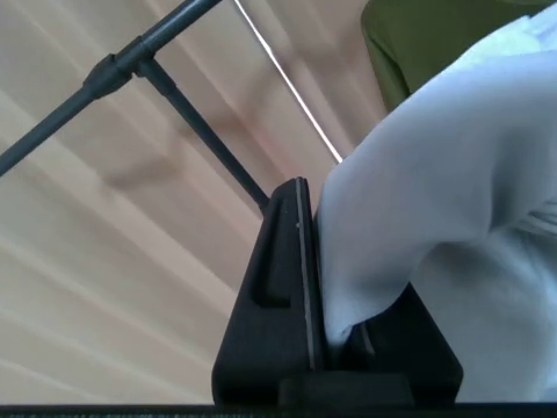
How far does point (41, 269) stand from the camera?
764mm

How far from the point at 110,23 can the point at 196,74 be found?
14.1 centimetres

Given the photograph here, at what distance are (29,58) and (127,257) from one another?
1.304 feet

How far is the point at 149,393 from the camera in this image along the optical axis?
1.06m

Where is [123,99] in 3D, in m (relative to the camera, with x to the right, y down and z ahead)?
(-0.252, -0.179, 0.616)

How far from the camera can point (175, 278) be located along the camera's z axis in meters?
0.84

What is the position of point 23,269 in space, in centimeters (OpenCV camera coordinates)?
(-51.0, 12.2, 75.7)

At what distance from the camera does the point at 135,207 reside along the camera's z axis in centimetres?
72.8

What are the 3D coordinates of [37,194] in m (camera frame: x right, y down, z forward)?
(-0.431, -0.026, 0.678)

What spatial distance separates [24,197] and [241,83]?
1.443 feet

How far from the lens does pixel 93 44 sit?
1.870ft

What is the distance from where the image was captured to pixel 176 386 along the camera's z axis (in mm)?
1071

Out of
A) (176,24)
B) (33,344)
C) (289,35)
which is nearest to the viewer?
(176,24)

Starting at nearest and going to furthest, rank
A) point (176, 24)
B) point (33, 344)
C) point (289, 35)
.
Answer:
point (176, 24)
point (289, 35)
point (33, 344)

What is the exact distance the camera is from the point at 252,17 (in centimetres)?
58.4

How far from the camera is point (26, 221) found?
2.303 ft

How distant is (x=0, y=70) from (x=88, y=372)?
742 millimetres

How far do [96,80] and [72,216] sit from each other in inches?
13.55

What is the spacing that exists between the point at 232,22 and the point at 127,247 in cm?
47.8

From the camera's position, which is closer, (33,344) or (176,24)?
(176,24)

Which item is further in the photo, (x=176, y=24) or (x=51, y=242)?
(x=51, y=242)

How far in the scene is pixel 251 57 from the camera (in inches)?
24.17

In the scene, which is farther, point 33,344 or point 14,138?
point 33,344
